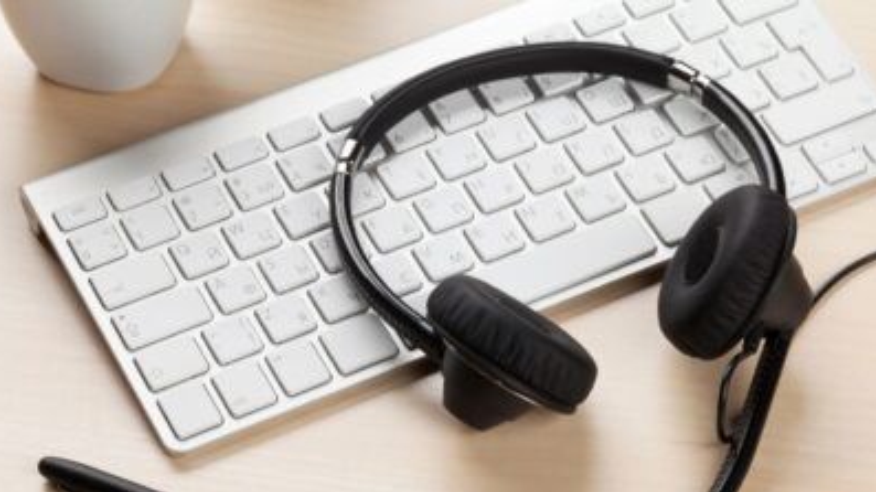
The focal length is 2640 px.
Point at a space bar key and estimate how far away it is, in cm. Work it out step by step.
Position in the image: (570, 259)
Edges: (473, 274), (647, 234)
Size in the image = sqrt((647 - 473)**2 + (274 - 234)**2) = 179 px
Physical size ~ 6.4 cm
Depth = focal length * physical size / size in the image = 2640 * 6.4 / 179 = 94.4 cm
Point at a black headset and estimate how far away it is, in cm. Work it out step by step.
Position in the image: (693, 290)
Edges: (371, 109), (764, 413)
Size in the image = sqrt((764 - 371)**2 + (413 - 109)**2) = 497 px
Physical size ~ 16.6 cm
Depth = focal length * physical size / size in the image = 2640 * 16.6 / 497 = 88.2 cm
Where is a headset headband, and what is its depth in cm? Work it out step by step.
Position in the image: (517, 69)
Edges: (332, 210), (698, 73)
Size in the image = sqrt((698 - 332)**2 + (210 - 73)**2) = 391 px
Physical size ~ 14.3 cm
Depth = focal length * physical size / size in the image = 2640 * 14.3 / 391 = 96.6 cm
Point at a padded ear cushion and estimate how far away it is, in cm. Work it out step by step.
Position in the image: (724, 270)
Edges: (680, 349), (771, 190)
Size in the image = sqrt((771 - 680)**2 + (349 - 190)**2) = 183 px
Physical size ~ 6.1 cm
Depth = focal length * physical size / size in the image = 2640 * 6.1 / 183 = 88.0 cm
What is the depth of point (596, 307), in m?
0.941
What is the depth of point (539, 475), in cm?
90.1
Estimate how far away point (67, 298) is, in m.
0.937
